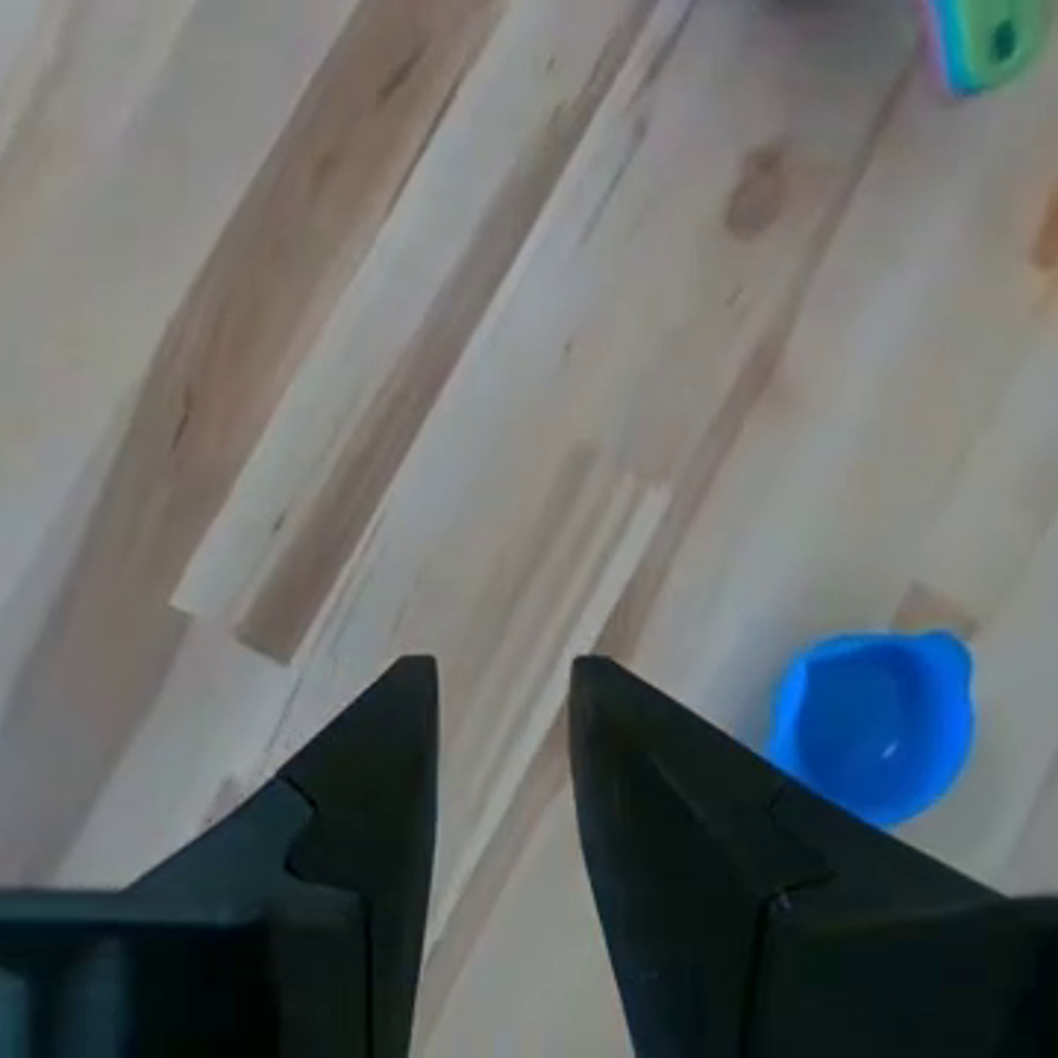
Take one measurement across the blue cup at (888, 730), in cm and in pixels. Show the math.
True span ≈ 6.6 cm
Endpoints: (774, 730), (971, 730)
Span in the image = 971 − 774 = 197 px
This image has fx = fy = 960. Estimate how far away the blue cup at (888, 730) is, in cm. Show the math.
Distance = focal length × true span / span in the image = 960 × 6.6 / 197 = 32.2 cm
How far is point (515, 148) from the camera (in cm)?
32.7
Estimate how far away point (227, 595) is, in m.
0.313
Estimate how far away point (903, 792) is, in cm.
31.3
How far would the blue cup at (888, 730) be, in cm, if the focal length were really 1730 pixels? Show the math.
Distance = focal length × true span / span in the image = 1730 × 6.6 / 197 = 58.0 cm
